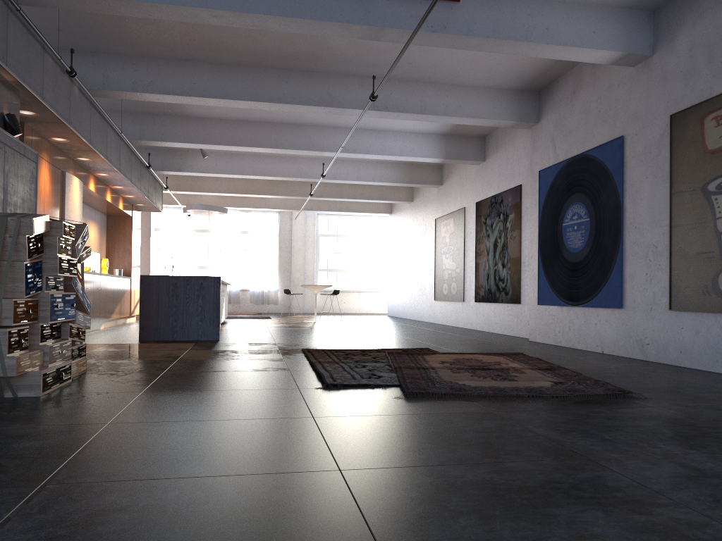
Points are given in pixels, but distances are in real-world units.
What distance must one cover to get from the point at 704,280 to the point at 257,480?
17.5ft

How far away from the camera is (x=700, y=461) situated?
2725 millimetres

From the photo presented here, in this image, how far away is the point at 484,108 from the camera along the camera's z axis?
9.72 m

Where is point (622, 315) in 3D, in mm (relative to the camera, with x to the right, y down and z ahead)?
(2855, 387, 7597)

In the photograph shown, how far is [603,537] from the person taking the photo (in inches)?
72.8

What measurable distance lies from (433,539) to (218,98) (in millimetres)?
8213

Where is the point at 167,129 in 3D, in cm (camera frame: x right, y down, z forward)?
(-404, -283, 1146)

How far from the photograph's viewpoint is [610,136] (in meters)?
7.90

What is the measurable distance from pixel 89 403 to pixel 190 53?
6.04m

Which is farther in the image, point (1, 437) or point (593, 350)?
point (593, 350)

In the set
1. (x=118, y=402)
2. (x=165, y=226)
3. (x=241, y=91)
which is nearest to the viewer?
(x=118, y=402)

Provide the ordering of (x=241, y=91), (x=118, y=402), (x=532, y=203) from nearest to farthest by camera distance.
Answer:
(x=118, y=402), (x=241, y=91), (x=532, y=203)

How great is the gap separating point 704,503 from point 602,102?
692 centimetres

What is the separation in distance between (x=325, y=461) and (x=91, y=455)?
40.2 inches

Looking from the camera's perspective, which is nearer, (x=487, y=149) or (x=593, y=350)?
(x=593, y=350)

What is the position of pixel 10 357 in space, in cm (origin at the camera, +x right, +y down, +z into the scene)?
(-239, 47, 396)

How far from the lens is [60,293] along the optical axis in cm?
483

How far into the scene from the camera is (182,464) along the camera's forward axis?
8.46 ft

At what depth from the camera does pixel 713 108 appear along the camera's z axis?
20.1 feet

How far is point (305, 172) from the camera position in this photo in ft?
48.9

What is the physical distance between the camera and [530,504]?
213cm

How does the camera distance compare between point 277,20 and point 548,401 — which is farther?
point 277,20

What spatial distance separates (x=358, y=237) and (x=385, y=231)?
1.09 metres
